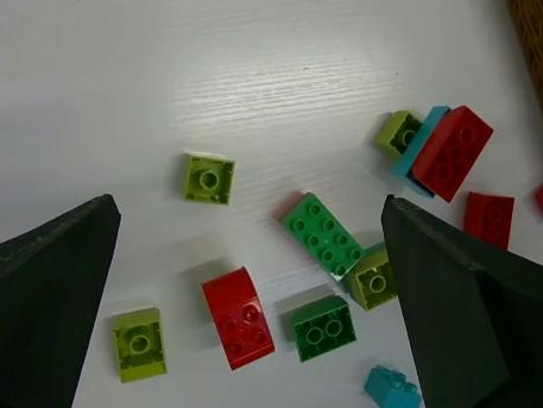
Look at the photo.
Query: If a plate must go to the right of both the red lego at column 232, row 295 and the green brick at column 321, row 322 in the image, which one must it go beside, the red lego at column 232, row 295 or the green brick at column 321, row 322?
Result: the green brick
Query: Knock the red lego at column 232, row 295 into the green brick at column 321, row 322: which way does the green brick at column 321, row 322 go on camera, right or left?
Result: right
